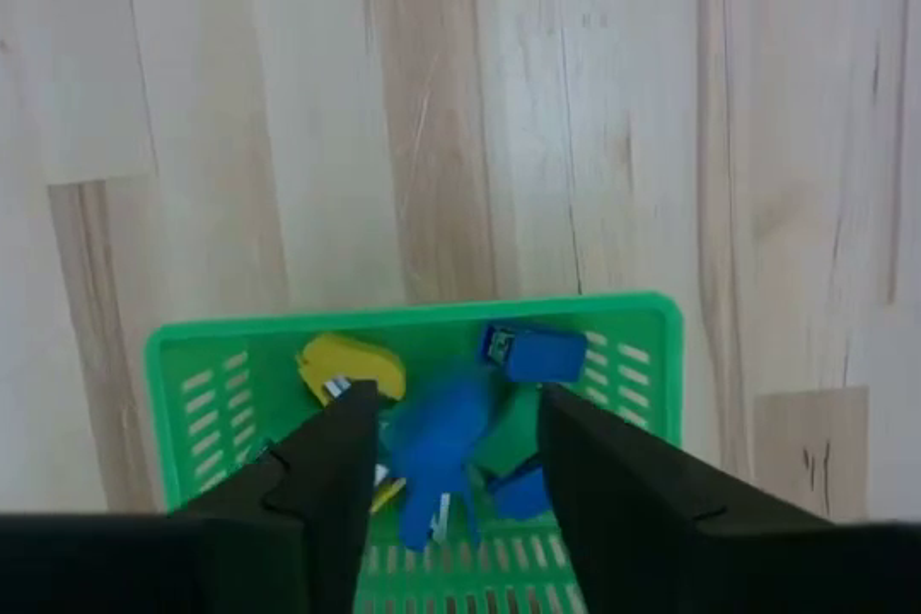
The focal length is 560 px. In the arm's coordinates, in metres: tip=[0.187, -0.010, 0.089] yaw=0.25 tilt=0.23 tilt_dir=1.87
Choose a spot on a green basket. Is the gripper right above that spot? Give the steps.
Green basket: pixel (232, 399)
Where the gripper would land: (437, 324)
Offset right in the image ≈ -0.072 m
Offset up in the image ≈ -0.025 m
Image right, in the arm's axes = (cos(yaw), sin(yaw)) = (cos(0.25), sin(0.25)) = (0.969, 0.247)
Image up, in the arm's axes = (-sin(yaw), cos(yaw)) = (-0.247, 0.969)
Move = offset right · image right + offset up · image up = -0.072 · (0.969, 0.247) + (-0.025) · (-0.247, 0.969) = (-0.064, -0.042) m
Target = tip + move = (0.187, -0.010) + (-0.064, -0.042) = (0.123, -0.052) m
Distance to move = √((-0.064)² + (-0.042)²) = 0.077 m
Lined up (within 0.02 m)? 0.077 ≥ 0.02, so no
